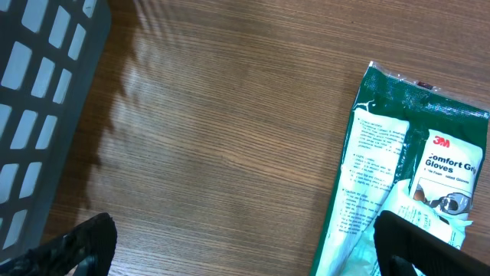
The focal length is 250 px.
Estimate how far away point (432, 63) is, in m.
0.25
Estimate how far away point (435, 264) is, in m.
0.07
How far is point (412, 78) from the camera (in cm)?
25.1
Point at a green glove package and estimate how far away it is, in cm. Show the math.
Location: (416, 142)
Opposite edges: (339, 167), (472, 201)
Size in the image = √((472 − 339)² + (201 − 167)²) = 137 px
Real size ≈ 12.9 cm
Depth = focal length × real size ÷ size in the image = 250 × 12.9 ÷ 137 = 23.5 cm
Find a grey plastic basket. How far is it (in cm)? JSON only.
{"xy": [53, 30], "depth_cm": 16.5}
